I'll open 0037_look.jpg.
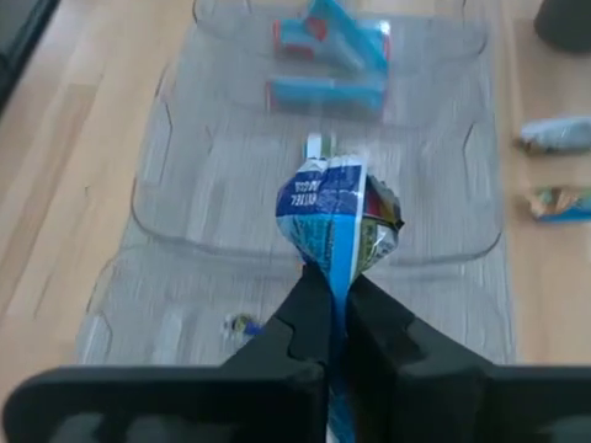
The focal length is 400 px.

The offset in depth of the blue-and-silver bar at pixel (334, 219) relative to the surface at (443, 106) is -335 mm.
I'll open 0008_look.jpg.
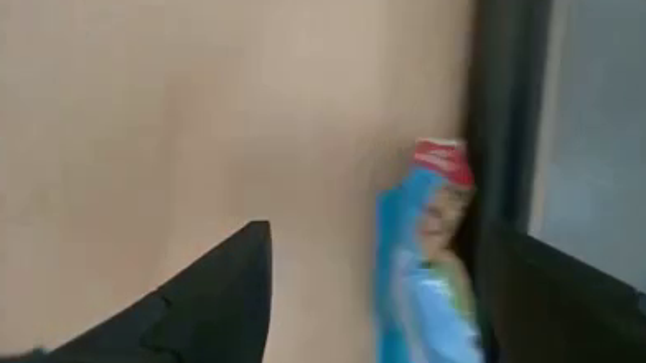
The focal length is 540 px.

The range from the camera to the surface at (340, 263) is 177 mm.
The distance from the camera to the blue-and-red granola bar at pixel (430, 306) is 154 mm.
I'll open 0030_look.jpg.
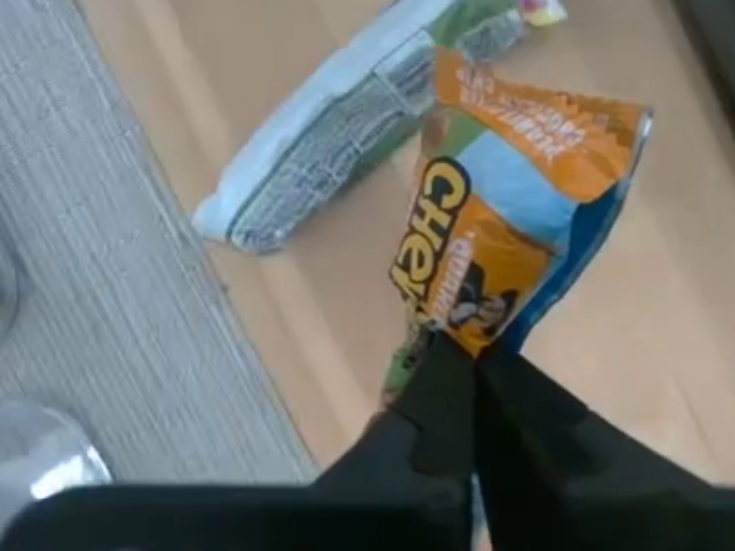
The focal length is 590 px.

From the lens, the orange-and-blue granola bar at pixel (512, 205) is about 84 mm away.
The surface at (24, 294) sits 229 mm from the camera.
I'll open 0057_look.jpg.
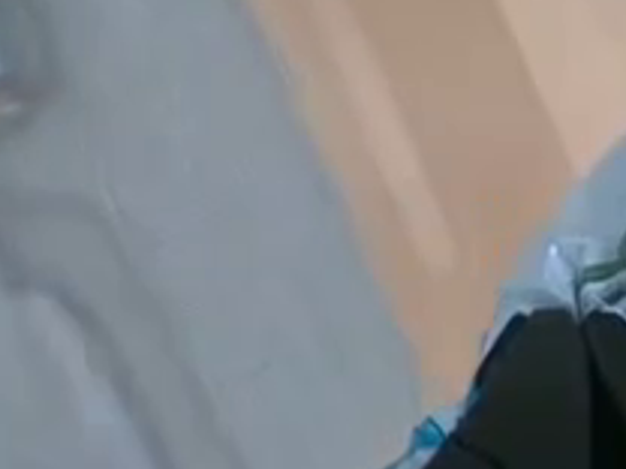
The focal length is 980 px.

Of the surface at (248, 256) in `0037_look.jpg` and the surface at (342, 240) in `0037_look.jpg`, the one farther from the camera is the surface at (248, 256) in `0037_look.jpg`.
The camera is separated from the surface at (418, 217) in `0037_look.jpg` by 372 mm.
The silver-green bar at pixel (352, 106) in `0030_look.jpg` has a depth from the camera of 167 mm.
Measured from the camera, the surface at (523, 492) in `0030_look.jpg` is 64 mm away.
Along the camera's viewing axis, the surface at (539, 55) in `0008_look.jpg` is 156 mm out.
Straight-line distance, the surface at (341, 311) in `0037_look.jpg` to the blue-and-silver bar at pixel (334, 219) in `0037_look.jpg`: 21 mm.
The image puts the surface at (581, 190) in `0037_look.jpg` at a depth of 368 mm.
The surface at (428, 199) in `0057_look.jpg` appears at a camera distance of 327 mm.
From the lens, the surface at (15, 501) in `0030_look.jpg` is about 245 mm away.
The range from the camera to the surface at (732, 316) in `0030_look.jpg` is 169 mm.
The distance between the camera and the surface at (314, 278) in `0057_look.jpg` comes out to 334 mm.
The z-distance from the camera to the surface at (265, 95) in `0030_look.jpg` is 195 mm.
